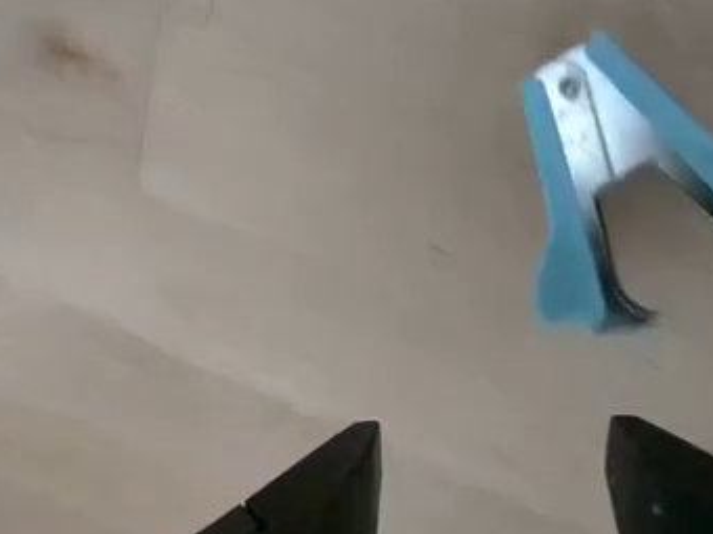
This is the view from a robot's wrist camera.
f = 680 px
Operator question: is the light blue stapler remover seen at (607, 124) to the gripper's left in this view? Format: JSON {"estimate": false}
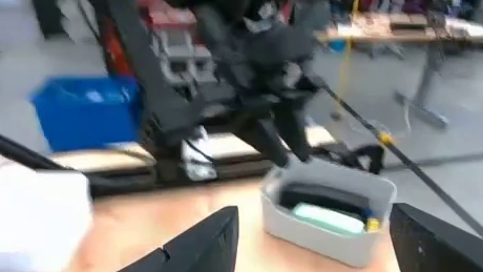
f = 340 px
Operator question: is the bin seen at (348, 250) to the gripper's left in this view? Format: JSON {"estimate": false}
